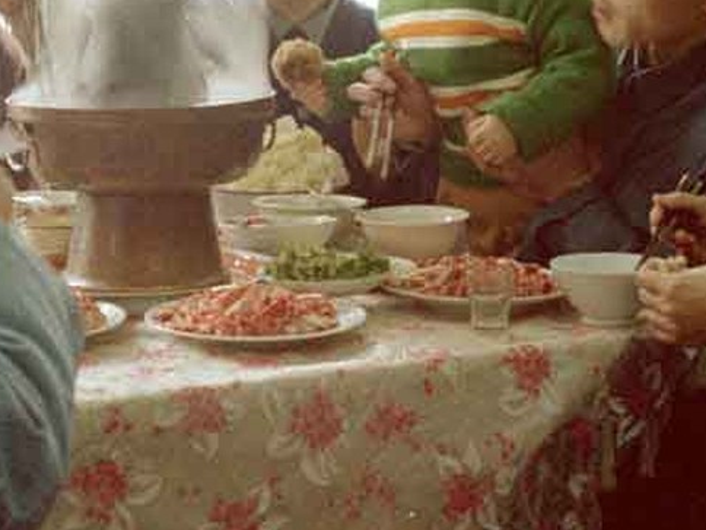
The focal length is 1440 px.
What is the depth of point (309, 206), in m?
2.395
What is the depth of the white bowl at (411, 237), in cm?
223.4
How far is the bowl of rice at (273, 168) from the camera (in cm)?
265.8
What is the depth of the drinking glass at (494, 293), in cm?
189.6
